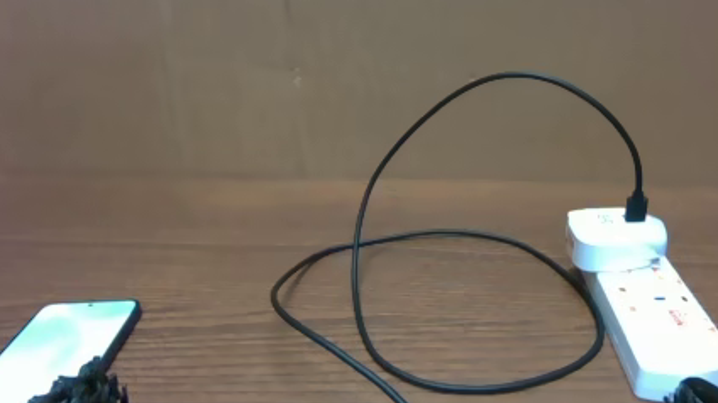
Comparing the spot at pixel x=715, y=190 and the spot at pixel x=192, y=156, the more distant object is the spot at pixel x=192, y=156.
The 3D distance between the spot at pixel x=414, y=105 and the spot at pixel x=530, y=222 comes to 18 centimeters.
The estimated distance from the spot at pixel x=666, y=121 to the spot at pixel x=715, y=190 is 9 centimeters.
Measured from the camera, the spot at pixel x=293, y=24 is 59 centimeters away.
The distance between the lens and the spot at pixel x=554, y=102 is 57 centimeters.
